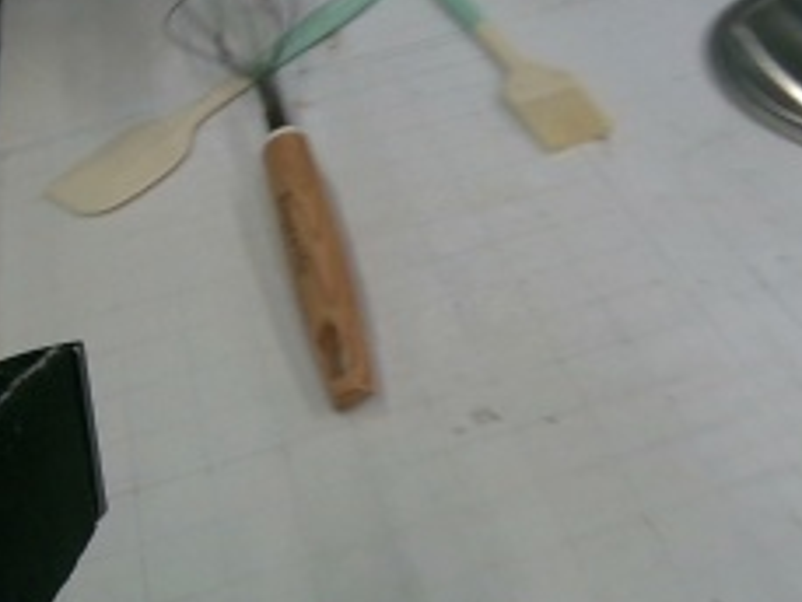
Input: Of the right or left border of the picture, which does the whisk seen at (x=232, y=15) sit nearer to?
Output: Left.
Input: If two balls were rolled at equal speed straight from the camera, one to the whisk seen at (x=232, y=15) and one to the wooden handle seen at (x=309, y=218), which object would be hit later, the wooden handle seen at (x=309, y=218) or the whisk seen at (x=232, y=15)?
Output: The whisk.
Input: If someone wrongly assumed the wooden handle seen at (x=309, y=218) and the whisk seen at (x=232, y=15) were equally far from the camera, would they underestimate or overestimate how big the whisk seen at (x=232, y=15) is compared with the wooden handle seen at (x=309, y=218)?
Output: Underestimate.
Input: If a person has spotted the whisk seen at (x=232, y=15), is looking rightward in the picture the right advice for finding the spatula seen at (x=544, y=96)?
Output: Yes.
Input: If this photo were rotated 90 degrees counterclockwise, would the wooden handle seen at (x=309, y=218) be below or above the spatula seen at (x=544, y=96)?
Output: Below.
